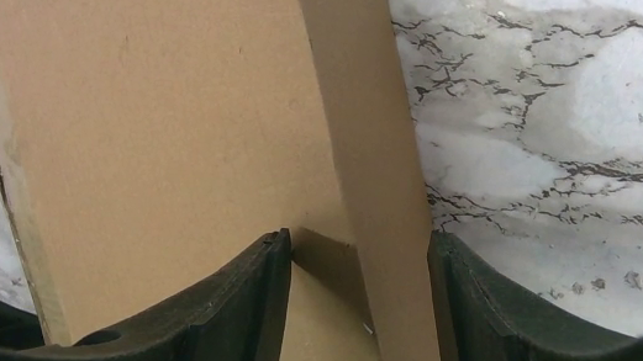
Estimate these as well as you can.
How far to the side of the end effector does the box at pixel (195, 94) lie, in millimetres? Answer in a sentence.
Laterally, the box lies away from the gripper tips by 55 millimetres left.

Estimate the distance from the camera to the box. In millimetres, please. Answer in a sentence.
The box lies at roughly 159 millimetres from the camera.

